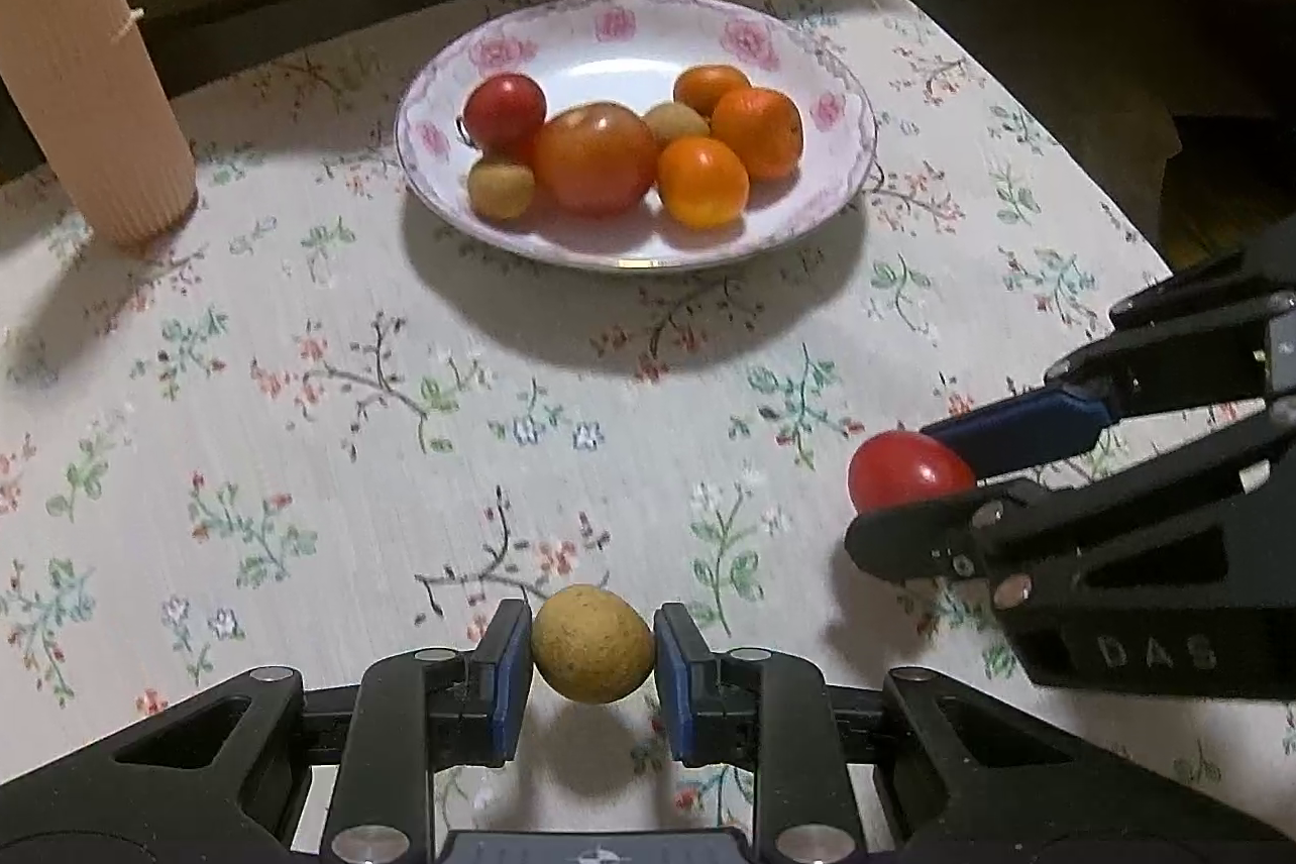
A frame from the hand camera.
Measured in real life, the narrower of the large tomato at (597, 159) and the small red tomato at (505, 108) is the small red tomato.
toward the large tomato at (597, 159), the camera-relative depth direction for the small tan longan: farther
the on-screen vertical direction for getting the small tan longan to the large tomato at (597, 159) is up
